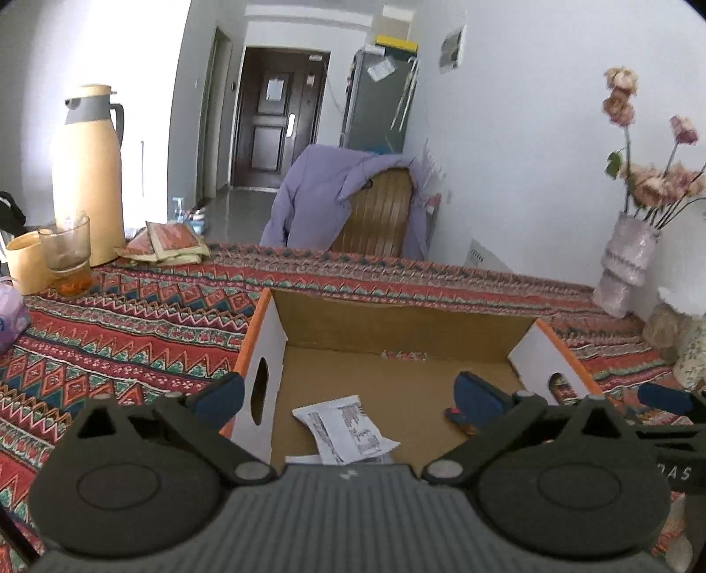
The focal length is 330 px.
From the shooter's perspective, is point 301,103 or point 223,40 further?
point 301,103

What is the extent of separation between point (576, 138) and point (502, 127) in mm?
521

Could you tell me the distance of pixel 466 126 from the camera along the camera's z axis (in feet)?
5.418

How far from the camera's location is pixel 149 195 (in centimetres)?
226.9

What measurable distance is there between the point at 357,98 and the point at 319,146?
1.949 meters

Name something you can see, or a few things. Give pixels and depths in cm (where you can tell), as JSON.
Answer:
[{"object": "tan thermos", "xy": [88, 176], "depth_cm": 37.6}, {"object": "white snack packet", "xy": [348, 429], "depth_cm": 26.0}, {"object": "glass", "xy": [66, 256]}, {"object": "open cardboard box", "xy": [396, 318], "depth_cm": 35.6}, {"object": "purple jacket", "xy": [343, 198], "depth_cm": 111.9}]

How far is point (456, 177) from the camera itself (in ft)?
5.937

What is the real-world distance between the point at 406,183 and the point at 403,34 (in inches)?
116.36

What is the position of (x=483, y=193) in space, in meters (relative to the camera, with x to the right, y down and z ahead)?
(0.669, -0.504, 1.502)

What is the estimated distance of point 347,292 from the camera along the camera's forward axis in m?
0.507

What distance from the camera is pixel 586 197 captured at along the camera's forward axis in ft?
2.745

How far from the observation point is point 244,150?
4166 millimetres

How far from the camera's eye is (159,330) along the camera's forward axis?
337mm

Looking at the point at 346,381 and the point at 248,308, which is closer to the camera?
the point at 346,381

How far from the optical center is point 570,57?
779mm

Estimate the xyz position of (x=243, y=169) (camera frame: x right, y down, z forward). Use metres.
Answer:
(-1.507, -1.763, 4.284)

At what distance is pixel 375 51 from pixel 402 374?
3.039 m

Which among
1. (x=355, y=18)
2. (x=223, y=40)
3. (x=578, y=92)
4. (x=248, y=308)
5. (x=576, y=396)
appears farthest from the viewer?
(x=355, y=18)
